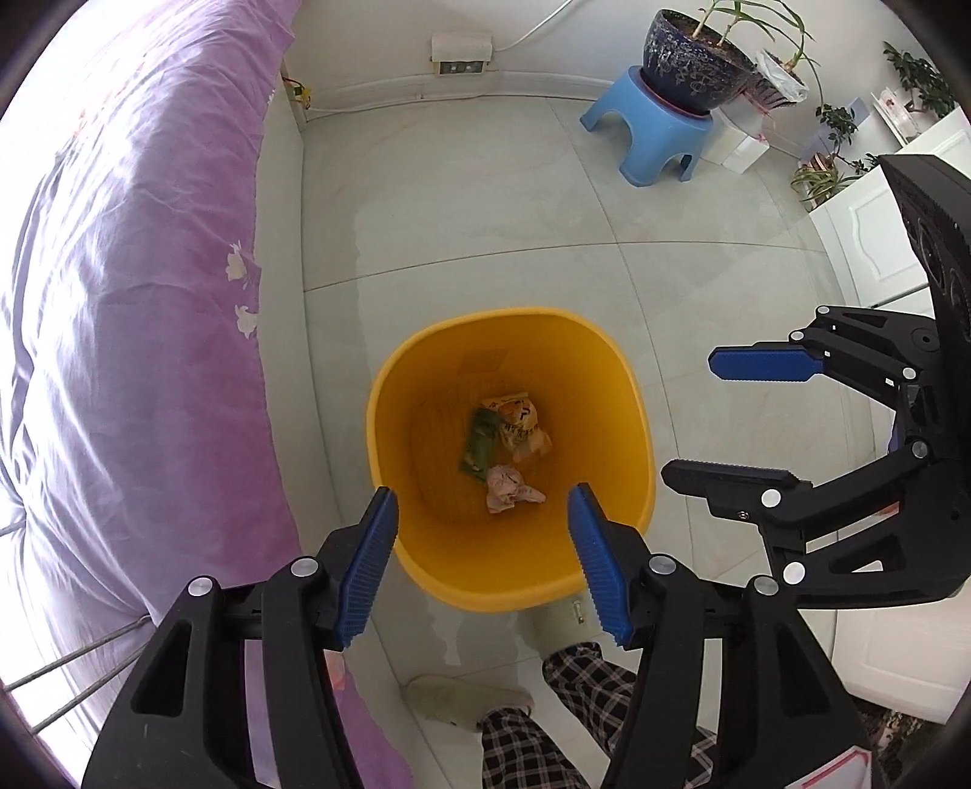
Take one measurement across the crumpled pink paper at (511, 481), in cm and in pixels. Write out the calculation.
Real span ≈ 4.7 cm
Edges: (508, 466), (516, 502)
Apparent span = √((516 - 508)² + (502 - 466)²) = 37 px
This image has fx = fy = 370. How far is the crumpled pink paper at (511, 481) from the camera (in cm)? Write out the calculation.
Distance = focal length · real span / apparent span = 370 · 4.7 / 37 = 47.0 cm
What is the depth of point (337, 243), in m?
0.647
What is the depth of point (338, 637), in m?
0.061
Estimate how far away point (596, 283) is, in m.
0.701
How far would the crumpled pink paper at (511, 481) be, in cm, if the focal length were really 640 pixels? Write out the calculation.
Distance = focal length · real span / apparent span = 640 · 4.7 / 37 = 81.3 cm
